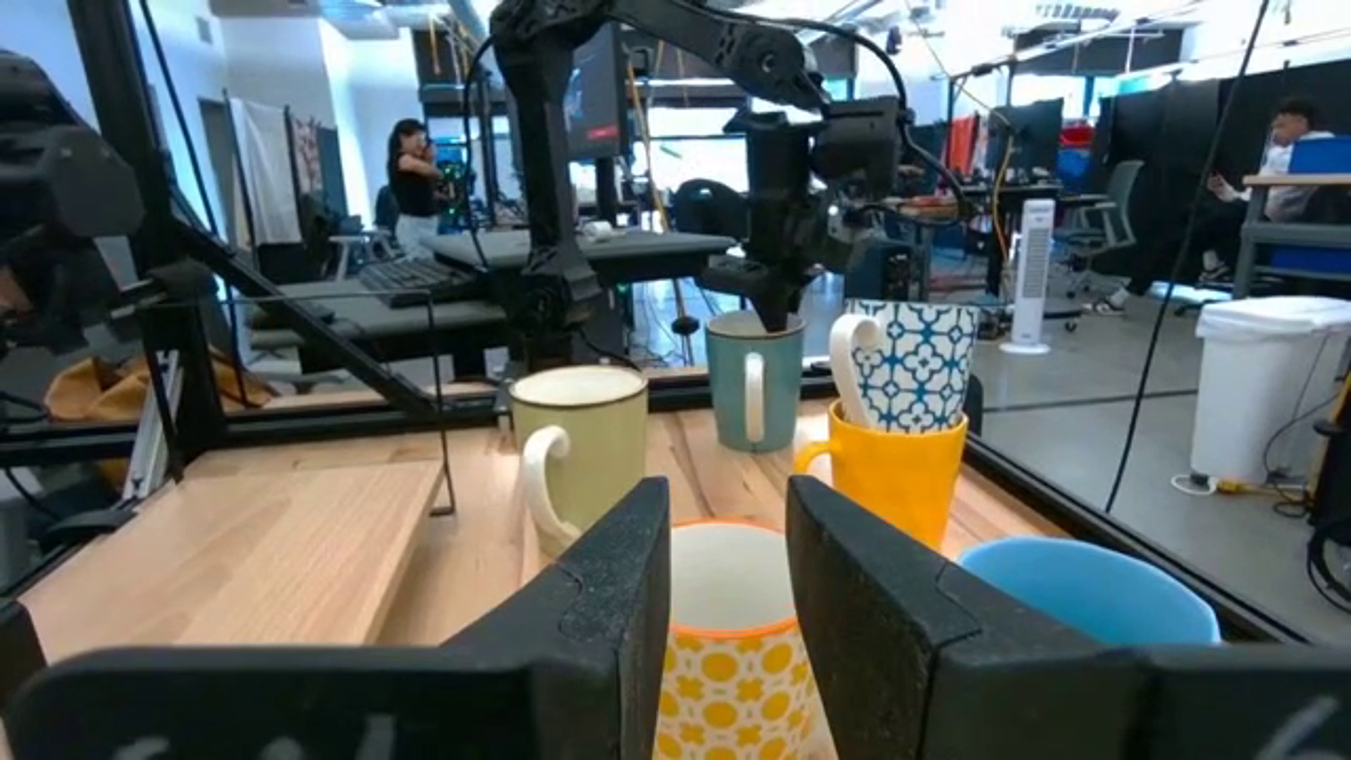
Would an on-camera flash light the orange-yellow mug at pixel (893,467) more strongly than the yellow-patterned mug at pixel (739,687)?
[1] yes
[2] no
Answer:
2
A hand reaching in from which edge of the photo is more likely to knock the orange-yellow mug at pixel (893,467), right or left?
[1] right
[2] left
Answer:
1
If you index the photo as a matrix with rows counted from the top, does the yellow-patterned mug at pixel (739,687) sit in an earlier row than the orange-yellow mug at pixel (893,467)?
[1] no
[2] yes
Answer:
1
When painting this scene from back to front, would the yellow-patterned mug at pixel (739,687) be painted before the blue mug at pixel (752,355)?
[1] no
[2] yes
Answer:
1
